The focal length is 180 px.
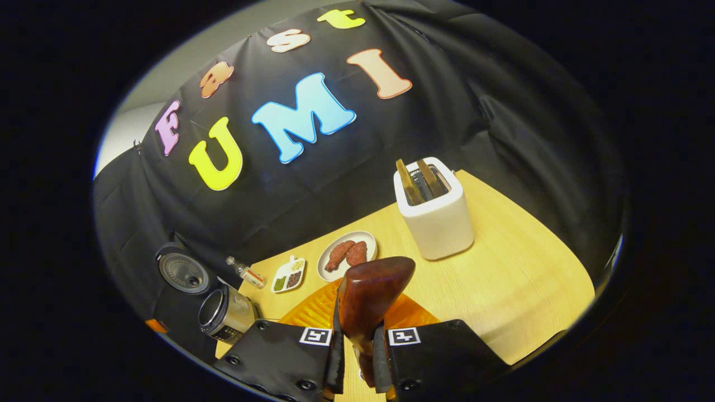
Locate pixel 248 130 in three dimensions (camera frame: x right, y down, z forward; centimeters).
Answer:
(-46.6, -36.3, 59.5)

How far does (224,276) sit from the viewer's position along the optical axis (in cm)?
86.2

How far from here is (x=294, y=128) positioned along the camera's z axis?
623mm

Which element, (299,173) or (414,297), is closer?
(414,297)

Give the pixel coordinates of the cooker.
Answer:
(223,313)

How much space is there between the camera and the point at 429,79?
0.56 metres

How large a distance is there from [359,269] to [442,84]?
2.929ft

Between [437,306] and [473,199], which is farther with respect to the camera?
[473,199]

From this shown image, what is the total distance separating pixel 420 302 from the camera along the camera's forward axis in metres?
0.28

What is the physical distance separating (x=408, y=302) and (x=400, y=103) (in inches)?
30.56

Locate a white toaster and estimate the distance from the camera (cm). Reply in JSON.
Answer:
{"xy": [434, 209], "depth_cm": 28.0}

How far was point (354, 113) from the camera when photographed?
62.3 cm

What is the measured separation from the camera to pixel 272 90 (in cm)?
53.5

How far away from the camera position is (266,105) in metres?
0.56

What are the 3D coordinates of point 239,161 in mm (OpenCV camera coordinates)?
(-506, -219, 626)

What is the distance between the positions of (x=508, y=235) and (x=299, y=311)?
40.3cm

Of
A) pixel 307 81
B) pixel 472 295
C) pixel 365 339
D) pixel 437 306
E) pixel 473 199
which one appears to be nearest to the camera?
pixel 365 339

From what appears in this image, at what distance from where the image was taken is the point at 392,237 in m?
0.51

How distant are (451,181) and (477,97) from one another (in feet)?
2.15
